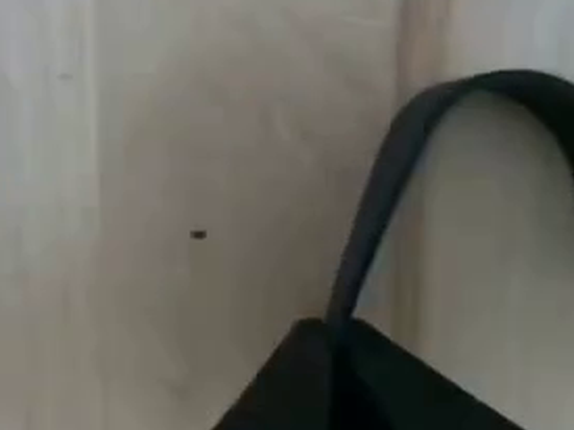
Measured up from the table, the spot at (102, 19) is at 0 centimeters.
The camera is 11 centimeters above the table.
